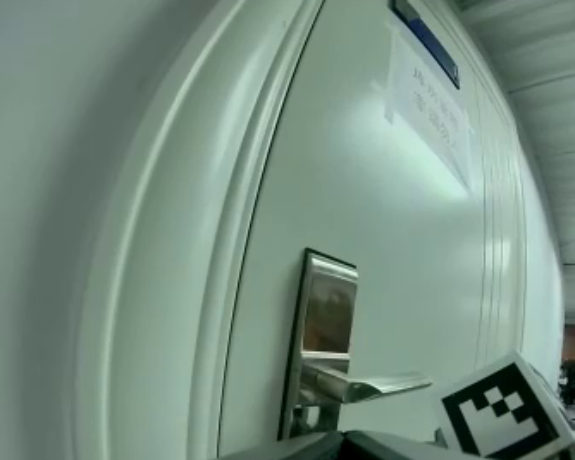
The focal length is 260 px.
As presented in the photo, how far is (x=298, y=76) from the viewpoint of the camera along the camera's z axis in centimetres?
29.9

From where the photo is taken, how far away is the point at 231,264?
216 mm

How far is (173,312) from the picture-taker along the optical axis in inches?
6.91

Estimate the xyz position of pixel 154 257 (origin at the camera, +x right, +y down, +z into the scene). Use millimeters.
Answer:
(-92, 16, 174)

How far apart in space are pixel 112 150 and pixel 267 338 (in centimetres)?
19.1

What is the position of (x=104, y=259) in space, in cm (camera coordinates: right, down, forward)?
(-11.5, 1.3, 15.0)

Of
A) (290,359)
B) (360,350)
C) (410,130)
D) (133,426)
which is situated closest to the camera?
(133,426)

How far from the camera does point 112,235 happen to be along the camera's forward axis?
157 millimetres

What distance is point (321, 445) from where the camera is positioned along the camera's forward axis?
69 mm

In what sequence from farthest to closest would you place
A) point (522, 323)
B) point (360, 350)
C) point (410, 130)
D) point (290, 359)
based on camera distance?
point (522, 323)
point (410, 130)
point (360, 350)
point (290, 359)

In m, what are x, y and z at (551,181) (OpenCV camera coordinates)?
(2.090, -0.541, 1.525)

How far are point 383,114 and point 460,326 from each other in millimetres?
409

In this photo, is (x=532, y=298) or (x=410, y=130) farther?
(x=532, y=298)

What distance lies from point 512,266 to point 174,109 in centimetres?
92.5

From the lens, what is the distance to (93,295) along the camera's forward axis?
0.142m

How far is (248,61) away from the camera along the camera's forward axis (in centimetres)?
24.8

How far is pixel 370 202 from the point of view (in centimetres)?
32.6

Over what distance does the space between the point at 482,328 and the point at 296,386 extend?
522mm

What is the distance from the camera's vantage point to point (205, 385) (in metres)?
0.179

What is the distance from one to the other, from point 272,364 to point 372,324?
0.143m

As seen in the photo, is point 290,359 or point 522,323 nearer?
point 290,359

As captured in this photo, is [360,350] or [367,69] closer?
[360,350]

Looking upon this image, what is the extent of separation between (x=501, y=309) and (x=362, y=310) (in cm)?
58.4
